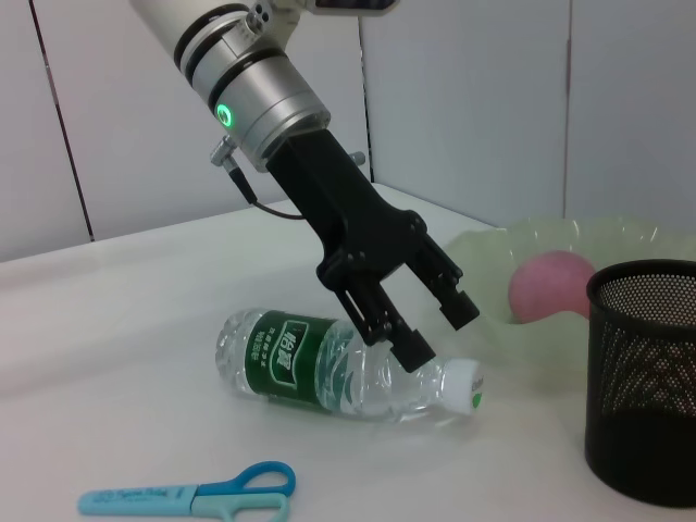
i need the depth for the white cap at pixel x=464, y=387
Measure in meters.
About 0.392 m.

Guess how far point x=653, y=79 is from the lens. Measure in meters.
Maybe 0.520 m.

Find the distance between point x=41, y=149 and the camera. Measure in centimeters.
Approximately 80.5 cm.

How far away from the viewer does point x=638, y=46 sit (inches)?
Estimated at 20.6 in.

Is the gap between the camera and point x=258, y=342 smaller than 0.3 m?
no

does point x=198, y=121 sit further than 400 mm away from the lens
yes

